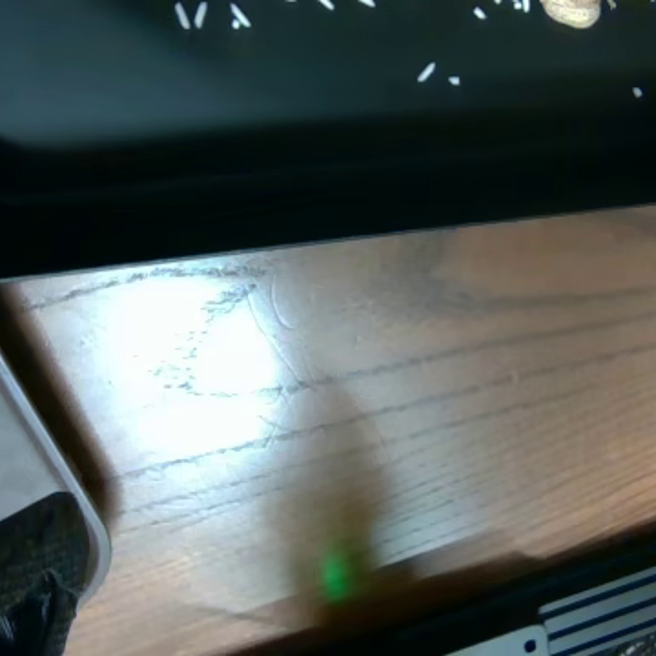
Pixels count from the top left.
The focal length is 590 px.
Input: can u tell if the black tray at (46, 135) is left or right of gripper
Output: Compared with the jaws, the black tray is off to the left.
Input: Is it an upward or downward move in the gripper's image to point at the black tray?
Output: Pointing the TCP at the black tray means moving it in the image up.
